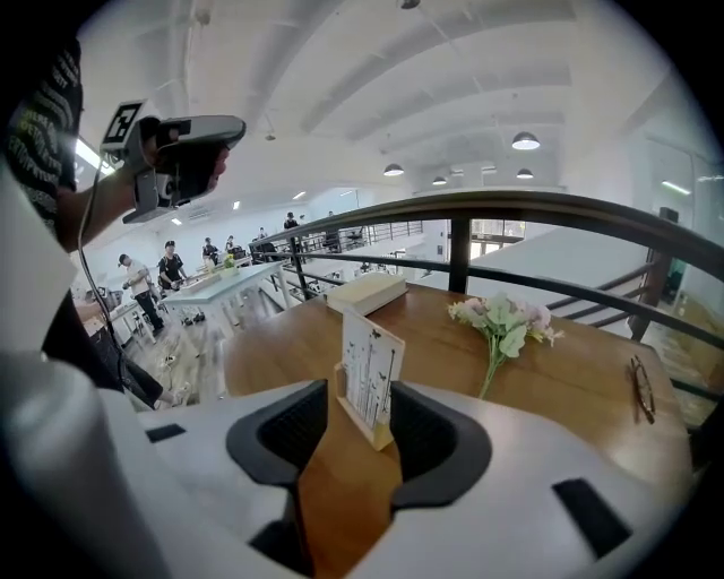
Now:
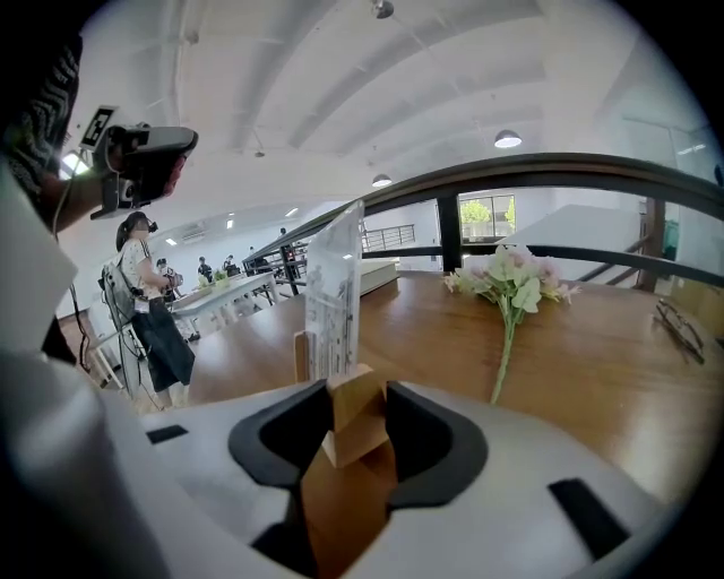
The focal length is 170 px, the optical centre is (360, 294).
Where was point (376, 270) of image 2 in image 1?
[388, 287]
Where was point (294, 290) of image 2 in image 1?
[302, 280]
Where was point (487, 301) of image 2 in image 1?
[480, 335]
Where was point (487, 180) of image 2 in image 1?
[498, 210]
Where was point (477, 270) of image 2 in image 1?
[477, 307]
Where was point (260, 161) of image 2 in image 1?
[271, 144]
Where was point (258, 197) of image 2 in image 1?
[267, 180]
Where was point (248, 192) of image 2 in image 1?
[257, 175]
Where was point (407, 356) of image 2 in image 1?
[411, 381]
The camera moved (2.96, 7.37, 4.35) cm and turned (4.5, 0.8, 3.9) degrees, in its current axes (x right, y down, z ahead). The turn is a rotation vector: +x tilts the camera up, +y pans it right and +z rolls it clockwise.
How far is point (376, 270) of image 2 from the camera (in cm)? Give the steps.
Same point in image 1: (388, 287)
Lens distortion: small
Corrected for the turn = (388, 287) rotated by (-4.5, -0.8, -3.9) degrees = (385, 299)
Shift in y = 299 − 270 = 29 px
Pixels from centre = 299 − 294 = 5 px
Depth = (focal length × move down − pixels from centre × move ahead) ÷ shift = (170 × 7.37 − 5 × 4.35) ÷ 29 = (1252.9 − 21.75) ÷ 29 = 1231.15 ÷ 29 = 42.5 cm
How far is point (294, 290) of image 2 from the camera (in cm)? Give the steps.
Same point in image 1: (302, 280)
Lens distortion: small
Corrected for the turn = (302, 280) rotated by (-4.5, -0.8, -3.9) degrees = (299, 297)
Shift in y = 297 − 290 = 7 px, too small to triangulate
Depth by eye ≈ 157.0 cm
